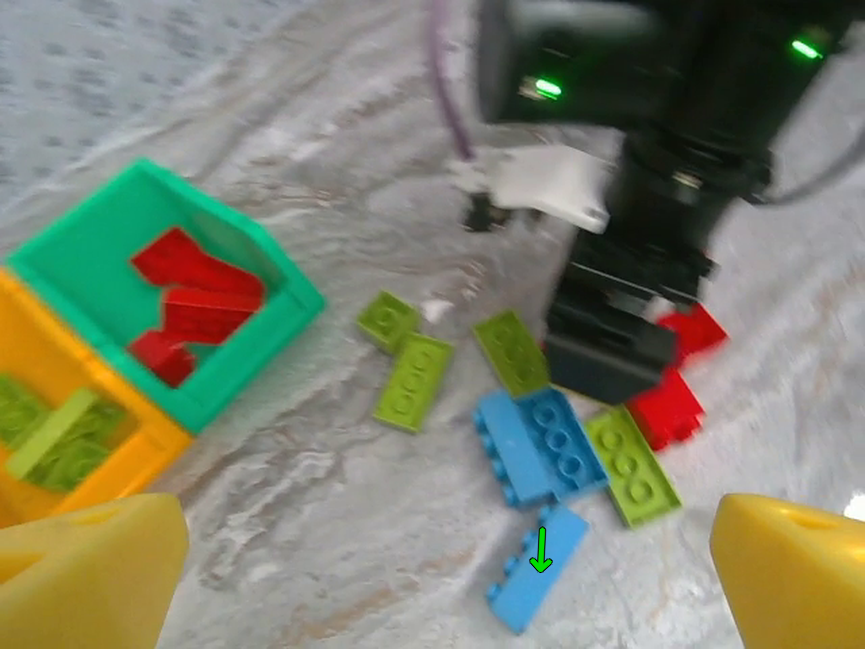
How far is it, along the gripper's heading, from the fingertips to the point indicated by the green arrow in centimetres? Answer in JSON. {"value_cm": 11.6}
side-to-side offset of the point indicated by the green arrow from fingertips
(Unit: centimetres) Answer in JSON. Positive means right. {"right_cm": 4.8}
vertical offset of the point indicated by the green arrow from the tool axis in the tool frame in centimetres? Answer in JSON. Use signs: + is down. {"down_cm": 15.1}
